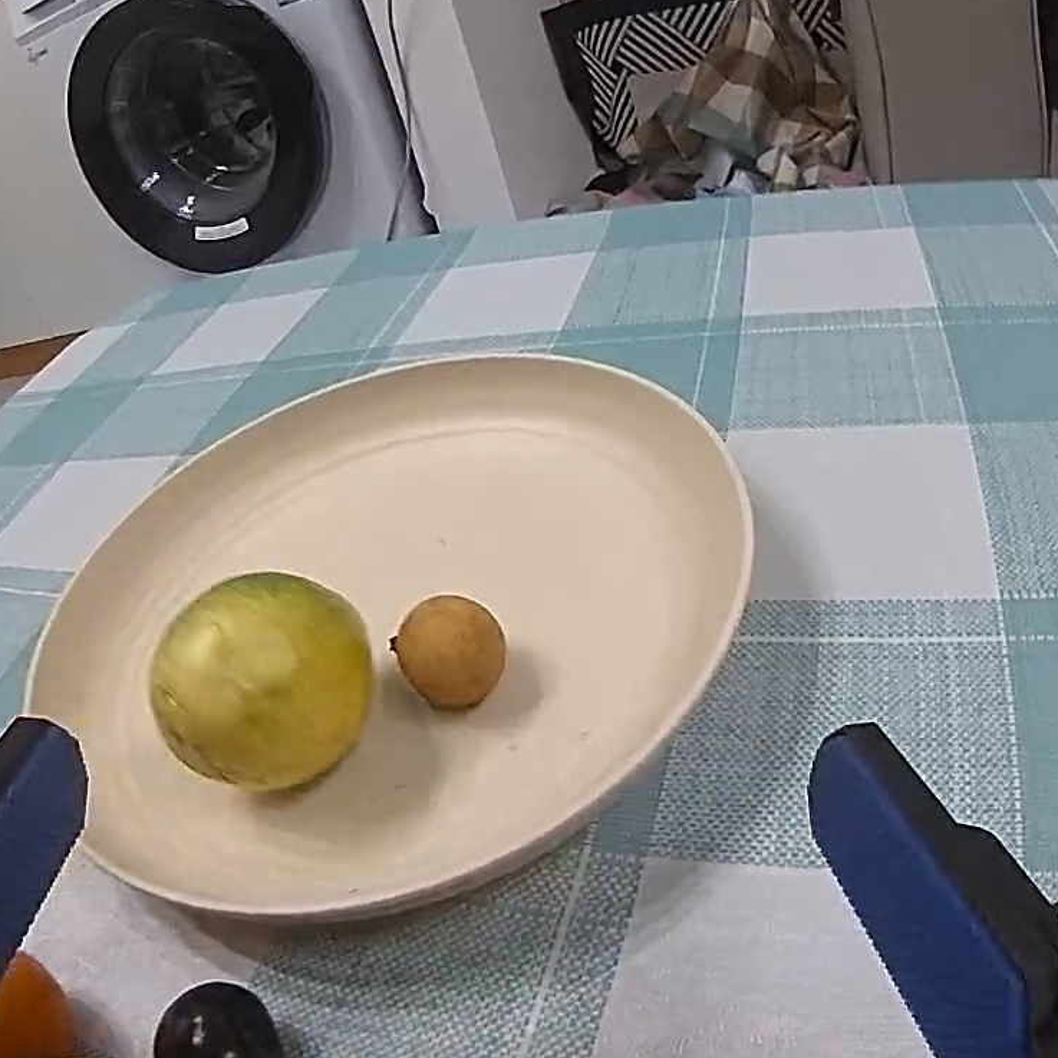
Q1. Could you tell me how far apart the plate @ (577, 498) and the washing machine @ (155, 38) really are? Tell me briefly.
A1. About 127.8 cm, straight-line.

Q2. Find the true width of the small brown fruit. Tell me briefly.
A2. Probably around 2.6 cm.

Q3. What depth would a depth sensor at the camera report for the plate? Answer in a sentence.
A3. Its depth is about 24.8 cm.

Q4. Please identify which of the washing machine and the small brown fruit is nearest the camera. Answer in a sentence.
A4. The small brown fruit sits closer.

